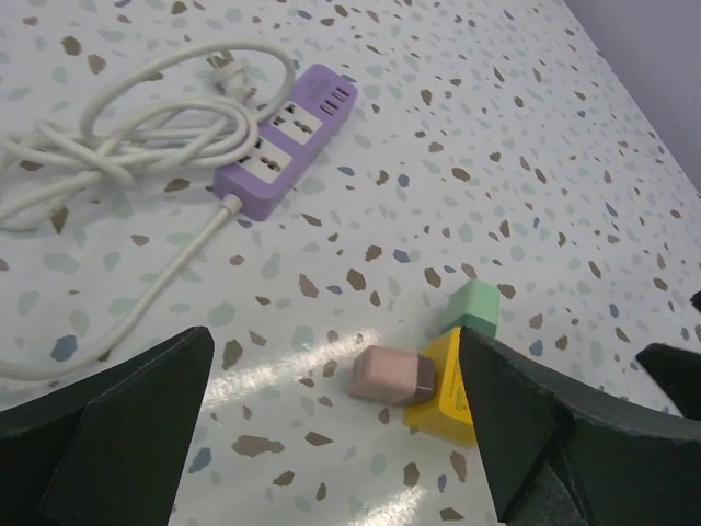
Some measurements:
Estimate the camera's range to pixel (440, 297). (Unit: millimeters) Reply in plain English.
That's 360 mm.

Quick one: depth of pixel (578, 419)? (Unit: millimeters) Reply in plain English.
It's 72 mm away.

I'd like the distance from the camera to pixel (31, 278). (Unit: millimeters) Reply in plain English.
Depth: 257 mm.

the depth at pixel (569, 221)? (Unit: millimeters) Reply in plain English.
I'd say 465 mm.

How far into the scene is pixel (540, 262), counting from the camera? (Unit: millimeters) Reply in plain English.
Around 422 mm.

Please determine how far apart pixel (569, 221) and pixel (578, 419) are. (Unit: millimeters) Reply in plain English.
444 mm

